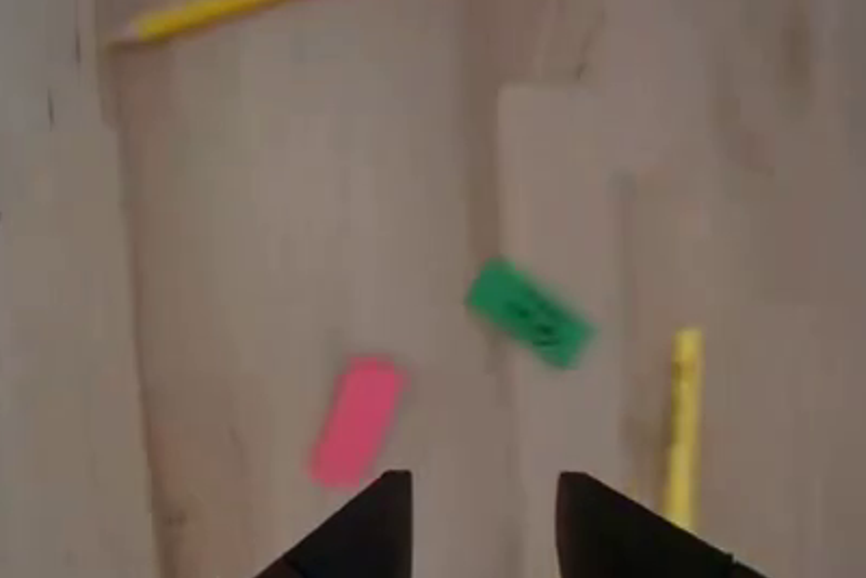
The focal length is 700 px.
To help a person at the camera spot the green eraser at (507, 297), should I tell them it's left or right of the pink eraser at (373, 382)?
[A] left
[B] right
[B] right

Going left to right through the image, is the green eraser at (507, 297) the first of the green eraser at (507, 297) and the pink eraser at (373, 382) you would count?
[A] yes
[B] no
[B] no

